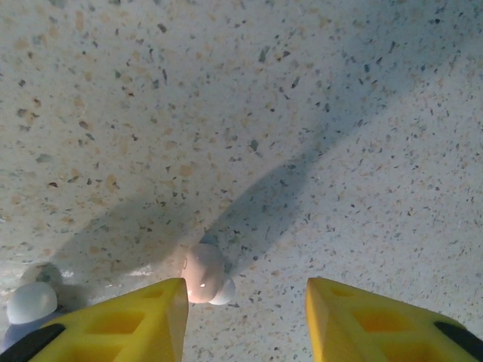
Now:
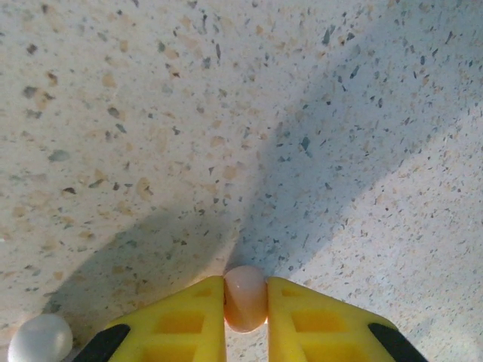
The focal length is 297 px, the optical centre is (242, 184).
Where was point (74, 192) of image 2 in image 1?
[56, 186]
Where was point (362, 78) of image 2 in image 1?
[304, 87]
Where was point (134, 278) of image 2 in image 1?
[109, 258]
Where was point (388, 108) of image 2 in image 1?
[336, 112]
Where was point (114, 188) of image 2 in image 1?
[87, 183]
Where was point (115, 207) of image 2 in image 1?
[89, 198]
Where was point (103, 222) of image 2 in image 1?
[80, 209]
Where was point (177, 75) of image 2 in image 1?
[132, 94]
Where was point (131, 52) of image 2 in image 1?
[94, 80]
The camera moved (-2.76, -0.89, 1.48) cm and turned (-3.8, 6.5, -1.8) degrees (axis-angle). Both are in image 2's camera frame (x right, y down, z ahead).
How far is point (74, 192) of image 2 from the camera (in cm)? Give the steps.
In image 1: (56, 186)
Lens distortion: small
With the camera's turn undone = (56, 186) rotated by (3.8, -6.5, 1.8) degrees = (5, 159)
Disparity in x = 5 - 74 = -69 px
Pixels from centre = 5 - 242 = -237 px
Depth = (focal length × move right - pixels from centre × move ahead) / disparity = (297 × (-2.76) - (-237) × 1.48) / (-69) = (-819.72 - (-350.76)) / (-69) = -468.96 / (-69) = 6.8 cm
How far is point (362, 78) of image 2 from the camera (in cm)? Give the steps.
In image 1: (304, 87)
Lens distortion: small
With the camera's turn undone = (304, 87) rotated by (3.8, -6.5, 1.8) degrees = (274, 68)
Disparity in x = 274 - 362 = -88 px
Pixels from centre = 274 - 242 = 32 px
Depth = (focal length × move right - pixels from centre × move ahead) / disparity = (297 × (-2.76) - 32 × 1.48) / (-88) = (-819.72 - 47.36) / (-88) = -867.08 / (-88) = 9.9 cm
